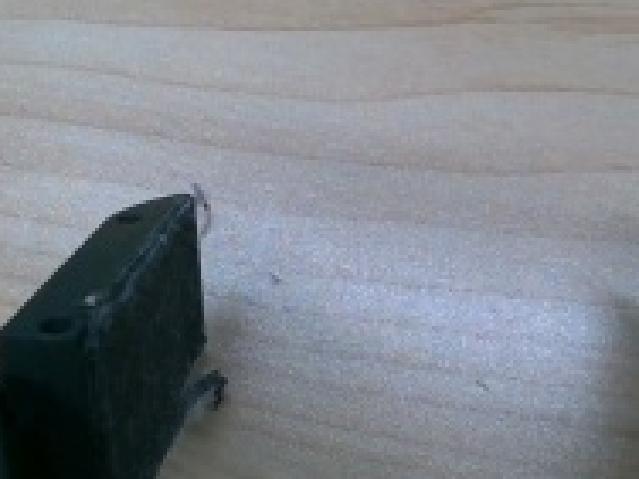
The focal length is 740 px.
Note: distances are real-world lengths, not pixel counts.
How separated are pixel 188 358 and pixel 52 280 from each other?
0.072 feet

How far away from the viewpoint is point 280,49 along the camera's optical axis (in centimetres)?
13.0

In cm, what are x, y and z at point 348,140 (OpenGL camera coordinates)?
(0.5, 1.6, -12.0)

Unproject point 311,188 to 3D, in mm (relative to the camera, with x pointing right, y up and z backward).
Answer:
(-1, 8, -117)

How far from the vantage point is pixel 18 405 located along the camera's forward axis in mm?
66

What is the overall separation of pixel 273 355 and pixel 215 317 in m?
0.010

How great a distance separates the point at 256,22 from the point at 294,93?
0.69 inches

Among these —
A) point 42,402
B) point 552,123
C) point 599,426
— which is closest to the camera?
point 42,402

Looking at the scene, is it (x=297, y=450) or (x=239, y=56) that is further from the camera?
(x=239, y=56)

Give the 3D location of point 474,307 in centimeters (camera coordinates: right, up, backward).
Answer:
(2.3, -1.0, -10.7)

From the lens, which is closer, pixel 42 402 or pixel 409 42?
pixel 42 402

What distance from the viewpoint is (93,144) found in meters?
0.123

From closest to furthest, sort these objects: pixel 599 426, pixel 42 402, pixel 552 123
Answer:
pixel 42 402
pixel 599 426
pixel 552 123

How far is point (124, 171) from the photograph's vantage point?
0.395 ft

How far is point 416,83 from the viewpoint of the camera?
12.5 centimetres

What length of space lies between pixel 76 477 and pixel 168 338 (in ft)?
0.059

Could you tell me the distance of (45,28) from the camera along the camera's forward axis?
0.135 m

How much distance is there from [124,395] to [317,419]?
3.7cm

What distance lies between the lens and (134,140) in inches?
4.82

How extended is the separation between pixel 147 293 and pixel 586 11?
0.097 meters

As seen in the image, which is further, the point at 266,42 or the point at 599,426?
the point at 266,42

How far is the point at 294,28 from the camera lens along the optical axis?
5.18 inches

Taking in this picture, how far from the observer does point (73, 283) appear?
0.237ft
